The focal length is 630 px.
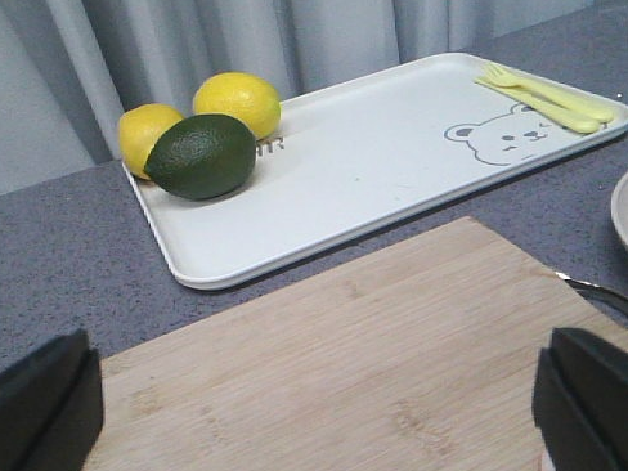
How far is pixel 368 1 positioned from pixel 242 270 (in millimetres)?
401

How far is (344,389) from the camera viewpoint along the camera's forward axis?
29.3 cm

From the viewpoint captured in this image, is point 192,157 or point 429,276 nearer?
point 429,276

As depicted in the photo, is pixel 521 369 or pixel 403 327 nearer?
pixel 521 369

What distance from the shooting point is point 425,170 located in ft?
1.600

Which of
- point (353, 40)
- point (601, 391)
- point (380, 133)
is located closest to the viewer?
point (601, 391)

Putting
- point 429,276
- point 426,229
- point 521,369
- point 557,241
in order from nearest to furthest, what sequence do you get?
point 521,369
point 429,276
point 557,241
point 426,229

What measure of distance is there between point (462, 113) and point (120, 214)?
30.9 centimetres

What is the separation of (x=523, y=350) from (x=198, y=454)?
15.3 cm

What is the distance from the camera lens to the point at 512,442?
255mm

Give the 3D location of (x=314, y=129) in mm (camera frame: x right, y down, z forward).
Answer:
(1, -100, 593)

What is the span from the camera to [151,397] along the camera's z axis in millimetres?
308

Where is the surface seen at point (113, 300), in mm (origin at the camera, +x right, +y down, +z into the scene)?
(-130, 42, 412)

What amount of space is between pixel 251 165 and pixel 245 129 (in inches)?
1.12

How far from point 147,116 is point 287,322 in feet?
0.876

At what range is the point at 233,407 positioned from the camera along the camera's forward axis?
0.294m

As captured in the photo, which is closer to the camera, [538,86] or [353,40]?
[538,86]

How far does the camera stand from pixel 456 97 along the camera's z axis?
0.604 metres

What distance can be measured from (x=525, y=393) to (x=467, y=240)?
12.2cm

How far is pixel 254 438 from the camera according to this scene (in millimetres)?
277

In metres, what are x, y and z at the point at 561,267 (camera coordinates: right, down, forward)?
(0.143, 0.018, 0.366)

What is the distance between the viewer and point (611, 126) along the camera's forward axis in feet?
1.552

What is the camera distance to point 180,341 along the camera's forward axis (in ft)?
1.116
